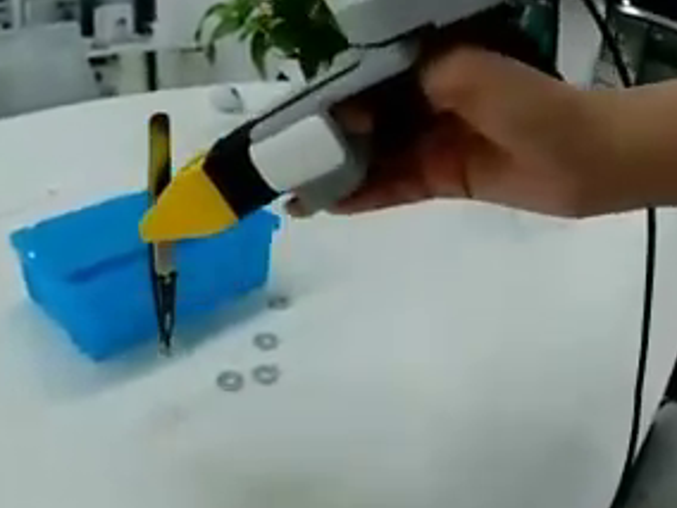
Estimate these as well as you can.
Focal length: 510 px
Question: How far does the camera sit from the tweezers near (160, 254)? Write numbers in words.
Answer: Two hundred twelve millimetres

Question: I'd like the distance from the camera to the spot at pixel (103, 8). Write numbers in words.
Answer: Two thousand eight hundred thirty-three millimetres

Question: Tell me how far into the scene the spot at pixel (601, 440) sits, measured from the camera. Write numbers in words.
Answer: Two hundred seventy-seven millimetres

